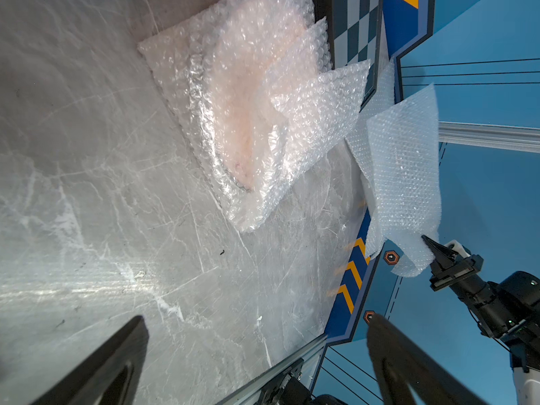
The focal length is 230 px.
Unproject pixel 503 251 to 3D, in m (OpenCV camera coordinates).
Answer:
(0.621, 0.122, 0.639)

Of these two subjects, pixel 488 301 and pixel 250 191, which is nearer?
pixel 250 191

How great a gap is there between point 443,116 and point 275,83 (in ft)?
2.458

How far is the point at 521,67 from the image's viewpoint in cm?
48.3

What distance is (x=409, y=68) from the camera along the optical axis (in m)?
0.585

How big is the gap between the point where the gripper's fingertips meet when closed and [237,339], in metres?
0.285

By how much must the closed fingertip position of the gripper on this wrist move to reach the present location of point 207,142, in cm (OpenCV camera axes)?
(-4.4, -9.3, 7.8)

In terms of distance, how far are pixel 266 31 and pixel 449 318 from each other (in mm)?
822

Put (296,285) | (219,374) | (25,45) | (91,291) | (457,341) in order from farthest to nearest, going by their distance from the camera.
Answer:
(457,341) → (296,285) → (219,374) → (91,291) → (25,45)

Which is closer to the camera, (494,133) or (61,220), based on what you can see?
(61,220)

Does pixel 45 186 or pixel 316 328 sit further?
pixel 316 328

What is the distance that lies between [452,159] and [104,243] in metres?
0.909

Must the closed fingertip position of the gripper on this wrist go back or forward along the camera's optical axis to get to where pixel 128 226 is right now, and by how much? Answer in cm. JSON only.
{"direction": "forward", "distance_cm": 7.2}

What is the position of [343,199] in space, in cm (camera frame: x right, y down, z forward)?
(17.2, -0.7, 54.8)

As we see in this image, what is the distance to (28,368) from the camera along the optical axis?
14.0cm

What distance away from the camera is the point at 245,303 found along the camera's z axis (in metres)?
0.331

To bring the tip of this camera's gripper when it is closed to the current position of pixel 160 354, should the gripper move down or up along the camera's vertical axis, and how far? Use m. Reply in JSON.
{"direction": "down", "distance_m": 0.096}

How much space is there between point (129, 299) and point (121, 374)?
0.425 feet

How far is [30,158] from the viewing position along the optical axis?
11.6 cm

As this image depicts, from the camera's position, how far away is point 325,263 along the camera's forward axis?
573 millimetres

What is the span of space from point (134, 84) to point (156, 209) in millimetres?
86

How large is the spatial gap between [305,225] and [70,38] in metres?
0.370

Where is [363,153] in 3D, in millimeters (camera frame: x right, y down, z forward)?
(206, -102, 515)

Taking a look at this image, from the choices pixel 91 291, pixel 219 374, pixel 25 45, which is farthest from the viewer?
pixel 219 374

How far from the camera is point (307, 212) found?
41.4cm

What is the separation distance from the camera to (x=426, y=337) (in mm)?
680

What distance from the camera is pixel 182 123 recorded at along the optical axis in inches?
6.47
